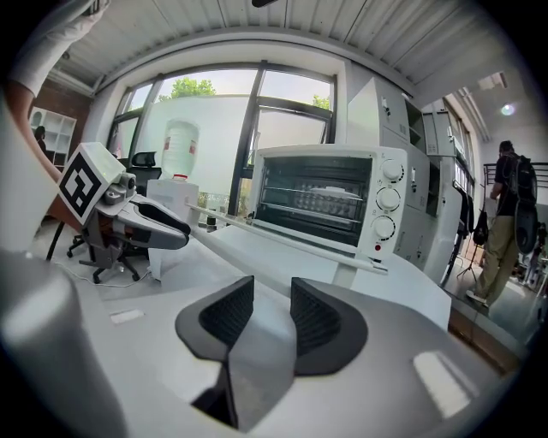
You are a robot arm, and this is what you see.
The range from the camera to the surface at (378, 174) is 9 inches.
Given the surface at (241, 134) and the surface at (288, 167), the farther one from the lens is the surface at (241, 134).
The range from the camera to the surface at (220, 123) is 49 inches.
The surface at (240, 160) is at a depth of 48 inches.
